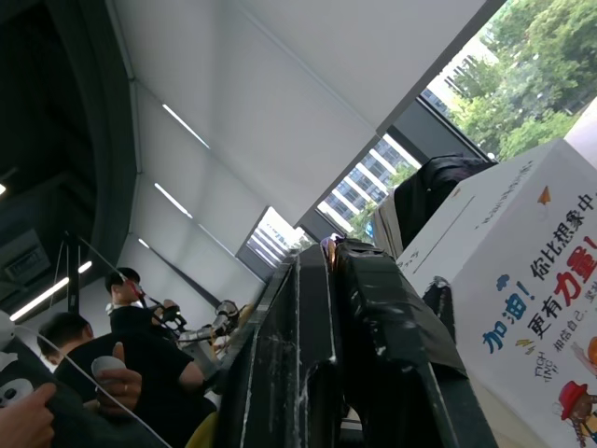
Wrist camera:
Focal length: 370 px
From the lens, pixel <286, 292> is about 7.1 cm away.
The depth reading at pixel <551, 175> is 22.8 cm.
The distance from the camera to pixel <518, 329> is 20.2 cm.
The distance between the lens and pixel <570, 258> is 21.5 cm.
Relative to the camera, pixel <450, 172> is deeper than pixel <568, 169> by 76.7 cm.
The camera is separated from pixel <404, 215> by 107.4 cm.
